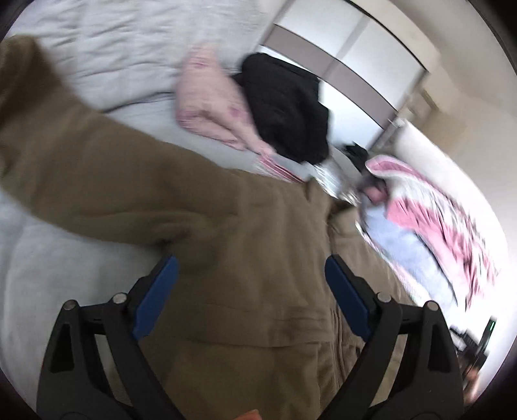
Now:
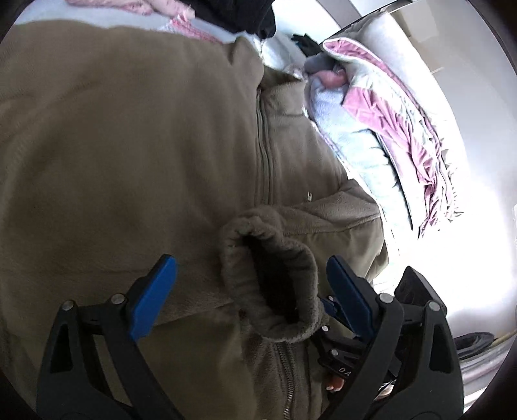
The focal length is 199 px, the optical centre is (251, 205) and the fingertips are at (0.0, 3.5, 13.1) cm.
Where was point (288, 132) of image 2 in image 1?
[347, 249]
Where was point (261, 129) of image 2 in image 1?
[330, 247]
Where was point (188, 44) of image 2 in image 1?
[283, 191]
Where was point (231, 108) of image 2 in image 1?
[312, 235]
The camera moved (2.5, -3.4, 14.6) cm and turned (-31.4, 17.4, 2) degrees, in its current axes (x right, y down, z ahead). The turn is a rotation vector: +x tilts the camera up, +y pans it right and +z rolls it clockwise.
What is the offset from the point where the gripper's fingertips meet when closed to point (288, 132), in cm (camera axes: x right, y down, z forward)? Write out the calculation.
Same point in image 1: (347, 249)
Lens distortion: too large to triangulate
Depth ~ 27.7 cm
Right of the camera ~ 5.5 cm
Down from the camera ~ -10.8 cm
From the fingertips = (right, down, depth) - fingertips = (5.5, -10.8, 27.7) - (0.0, 3.5, 13.1) = (5.5, -14.3, 14.6) cm
Between the fingers? no
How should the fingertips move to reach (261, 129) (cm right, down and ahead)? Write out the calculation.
Same point in image 1: (330, 247)
Lens distortion: small
With the camera's turn undone = (330, 247) rotated by (31.4, -17.4, -2) degrees = (266, 133)
Disparity in x = 266 - 261 = 5 px, too small to triangulate
Depth ~ 22.8 cm
Right of the camera ~ 1.2 cm
Down from the camera ~ -9.2 cm
From the fingertips = (right, down, depth) - fingertips = (1.2, -9.2, 22.8) - (0.0, 3.5, 13.1) = (1.2, -12.7, 9.7) cm
Between the fingers? no
